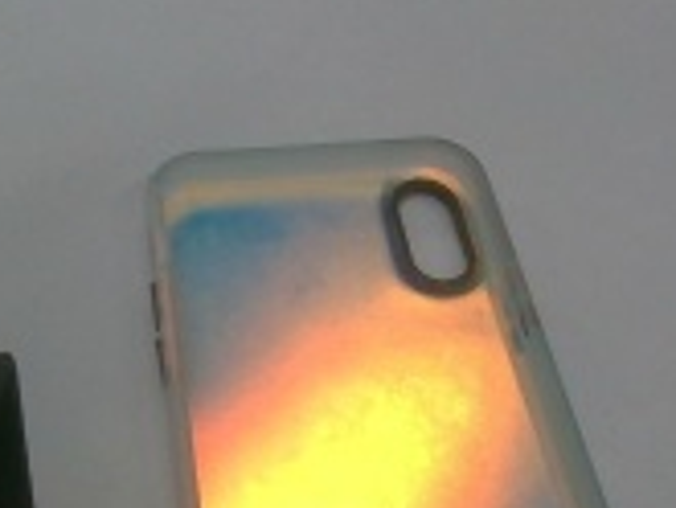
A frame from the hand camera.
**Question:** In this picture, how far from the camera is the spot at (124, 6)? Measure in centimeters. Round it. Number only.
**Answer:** 23

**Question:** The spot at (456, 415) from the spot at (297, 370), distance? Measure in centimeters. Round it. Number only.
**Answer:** 3

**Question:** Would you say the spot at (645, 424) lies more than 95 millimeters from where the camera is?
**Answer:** Yes

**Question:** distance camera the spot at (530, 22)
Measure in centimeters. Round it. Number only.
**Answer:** 25

